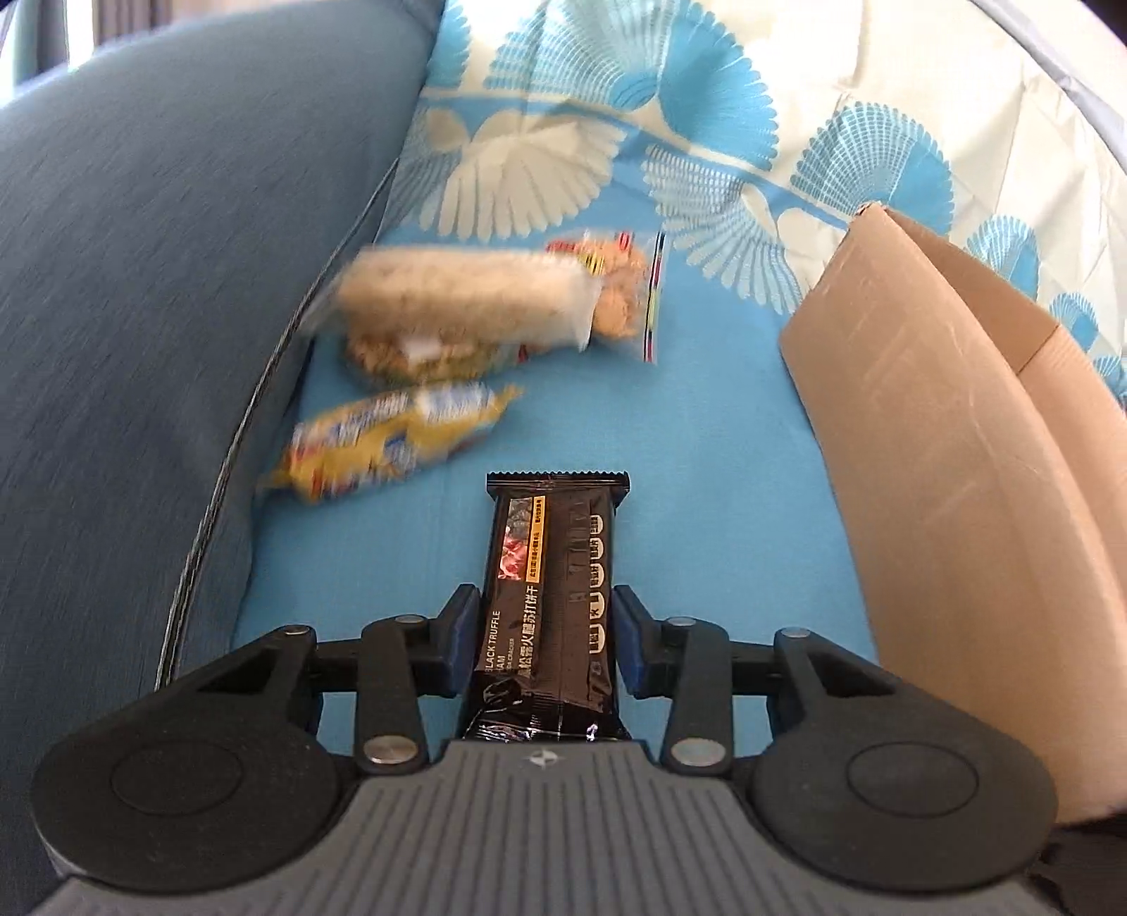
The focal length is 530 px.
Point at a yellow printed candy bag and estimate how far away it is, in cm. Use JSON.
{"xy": [391, 440], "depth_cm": 20.5}
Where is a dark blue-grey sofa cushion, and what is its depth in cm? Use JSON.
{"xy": [155, 281], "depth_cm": 10.0}
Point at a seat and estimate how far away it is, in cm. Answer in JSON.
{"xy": [704, 459], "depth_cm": 26.3}
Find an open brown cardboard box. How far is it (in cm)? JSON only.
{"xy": [950, 459], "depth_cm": 18.6}
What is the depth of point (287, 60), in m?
0.160
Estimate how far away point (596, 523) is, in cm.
16.1
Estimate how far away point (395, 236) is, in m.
0.301
